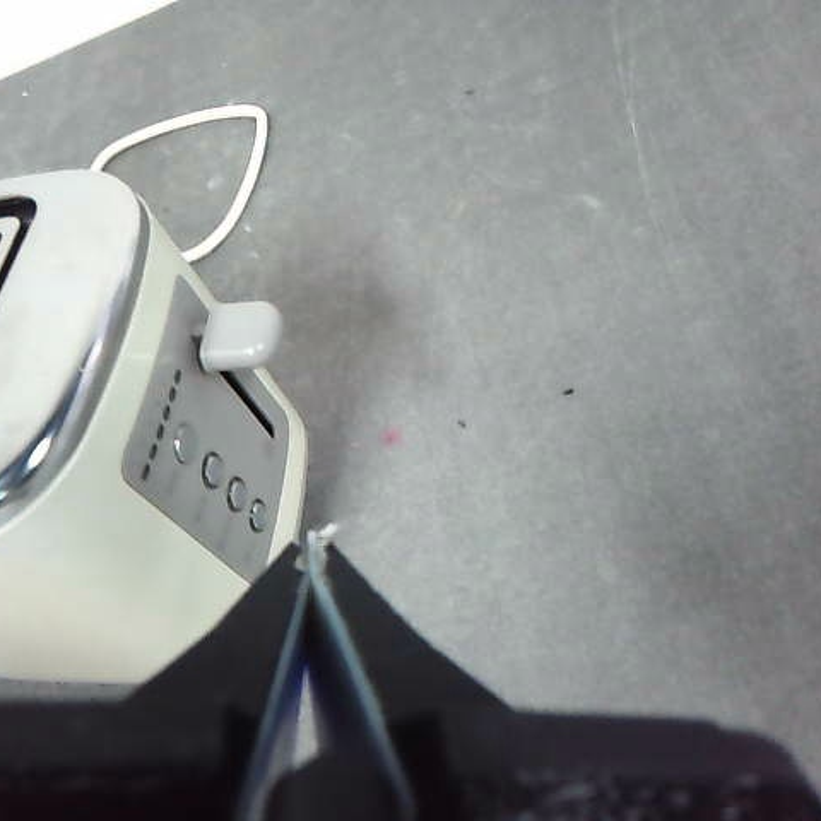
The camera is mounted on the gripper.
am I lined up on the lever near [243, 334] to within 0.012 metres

No

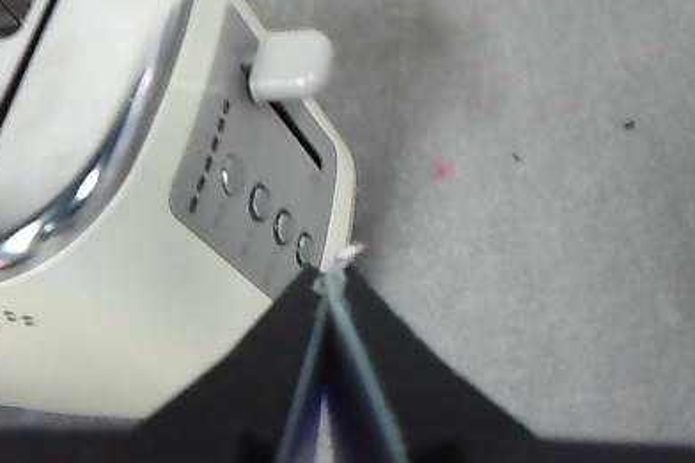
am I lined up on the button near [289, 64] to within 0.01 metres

No

